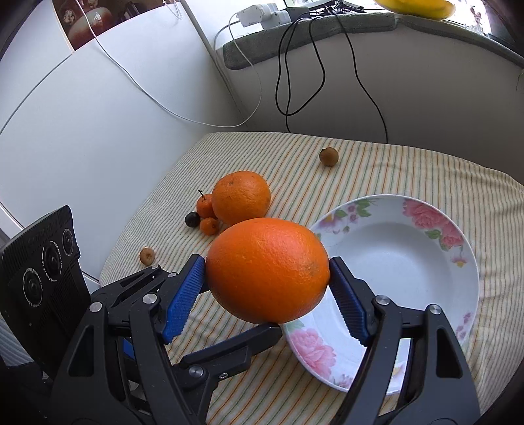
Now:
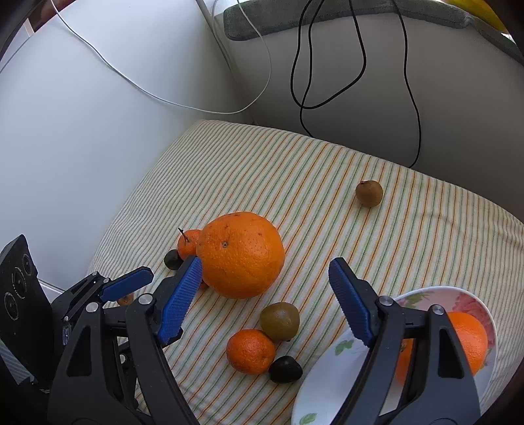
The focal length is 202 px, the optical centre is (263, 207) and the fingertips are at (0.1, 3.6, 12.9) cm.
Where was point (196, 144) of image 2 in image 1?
[205, 148]
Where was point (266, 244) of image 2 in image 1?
[256, 181]
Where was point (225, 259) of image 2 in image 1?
[231, 190]
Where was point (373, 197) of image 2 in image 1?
[331, 156]
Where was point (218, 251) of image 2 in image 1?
[226, 187]
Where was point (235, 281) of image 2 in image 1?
[238, 203]
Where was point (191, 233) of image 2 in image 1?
[207, 195]
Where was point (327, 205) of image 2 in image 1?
[301, 169]
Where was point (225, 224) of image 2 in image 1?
[230, 175]
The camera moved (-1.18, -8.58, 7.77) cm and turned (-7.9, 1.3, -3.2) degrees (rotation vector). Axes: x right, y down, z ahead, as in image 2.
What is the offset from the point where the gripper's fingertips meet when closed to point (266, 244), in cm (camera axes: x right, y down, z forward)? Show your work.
In image 1: (256, 181)
Lens distortion: small
Without the rotation = (256, 181) rotated by (7.9, -1.3, 3.2) degrees = (253, 151)
Disparity in y = 151 - 244 = -93 px
Pixels from centre = 151 - 207 = -56 px
Depth = (focal length · move down - pixels from centre · move ahead) / disparity = (202 · (-8.58) - (-56) · 7.77) / (-93) = (-1733.16 - (-435.12)) / (-93) = -1298.04 / (-93) = 14.0 cm
Right of the camera = (x - centre x) · depth / focal length = (266 - 263) · 14.0 / 202 = 0.2 cm
Down from the camera = (y - centre y) · depth / focal length = (244 - 207) · 14.0 / 202 = 2.6 cm
Offset = (right, down, depth) - fingertips = (0.2, 2.6, 14.0) - (0.1, 3.6, 12.9) = (0.1, -1.0, 1.1) cm
Between the fingers? maybe
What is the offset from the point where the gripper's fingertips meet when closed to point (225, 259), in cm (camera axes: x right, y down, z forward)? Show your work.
In image 1: (231, 190)
Lens distortion: small
Without the rotation = (231, 190) rotated by (7.9, -1.3, 3.2) degrees = (227, 159)
Disparity in y = 159 - 259 = -100 px
Pixels from centre = 159 - 207 = -48 px
Depth = (focal length · move down - pixels from centre · move ahead) / disparity = (202 · (-8.58) - (-48) · 7.77) / (-100) = (-1733.16 - (-372.96)) / (-100) = -1360.2 / (-100) = 13.6 cm
Right of the camera = (x - centre x) · depth / focal length = (225 - 263) · 13.6 / 202 = -2.6 cm
Down from the camera = (y - centre y) · depth / focal length = (259 - 207) · 13.6 / 202 = 3.5 cm
Offset = (right, down, depth) - fingertips = (-2.6, 3.5, 13.6) - (0.1, 3.6, 12.9) = (-2.7, -0.1, 0.7) cm
Between the fingers? maybe
